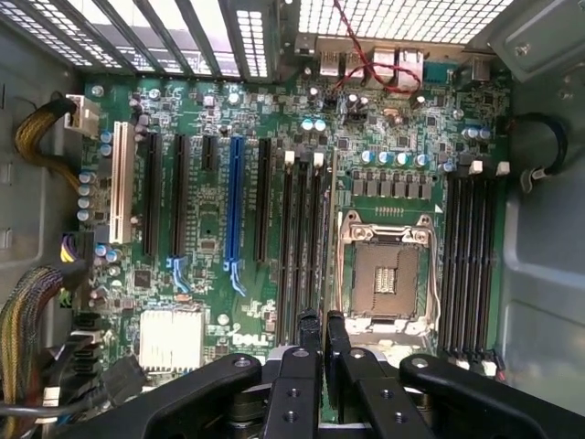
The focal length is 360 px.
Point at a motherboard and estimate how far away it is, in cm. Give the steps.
Pixel: (242, 206)
Edge pixels: (85, 232), (502, 214)
Size in pixels = √((502 − 85)² + (232 − 214)²) = 417 px
Physical size ≈ 31.4 cm
Distance from the camera = focal length × physical size ÷ size in pixels = 360 × 31.4 ÷ 417 = 27.1 cm
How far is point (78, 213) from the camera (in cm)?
25.5
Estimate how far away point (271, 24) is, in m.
0.186
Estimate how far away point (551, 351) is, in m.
0.224
